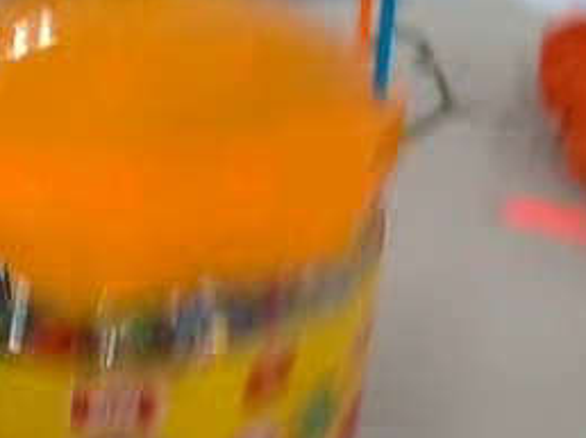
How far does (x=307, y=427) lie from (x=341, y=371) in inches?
0.71

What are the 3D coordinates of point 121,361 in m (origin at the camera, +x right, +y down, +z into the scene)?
(-0.040, 0.033, 0.208)

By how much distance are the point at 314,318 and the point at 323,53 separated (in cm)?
6.8

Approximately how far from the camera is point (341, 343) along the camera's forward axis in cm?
23.8

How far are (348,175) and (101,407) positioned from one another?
0.08 m

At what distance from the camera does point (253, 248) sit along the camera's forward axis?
0.667 ft

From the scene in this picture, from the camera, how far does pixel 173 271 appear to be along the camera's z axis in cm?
19.7

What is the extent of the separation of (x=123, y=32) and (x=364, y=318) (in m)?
0.10

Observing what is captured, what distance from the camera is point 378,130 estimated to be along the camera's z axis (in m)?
0.23

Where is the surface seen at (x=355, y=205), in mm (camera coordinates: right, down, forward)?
(15, -3, 215)

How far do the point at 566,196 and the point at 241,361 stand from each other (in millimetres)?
399

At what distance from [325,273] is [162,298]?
0.04 meters

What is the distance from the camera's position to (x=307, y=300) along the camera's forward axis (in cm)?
22.0

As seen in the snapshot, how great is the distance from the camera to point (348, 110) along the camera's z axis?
221 millimetres

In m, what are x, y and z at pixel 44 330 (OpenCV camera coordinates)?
(-0.057, 0.026, 0.205)

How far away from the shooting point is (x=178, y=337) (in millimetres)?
208

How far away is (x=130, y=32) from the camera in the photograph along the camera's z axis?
0.22 m

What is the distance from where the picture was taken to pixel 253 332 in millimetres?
215
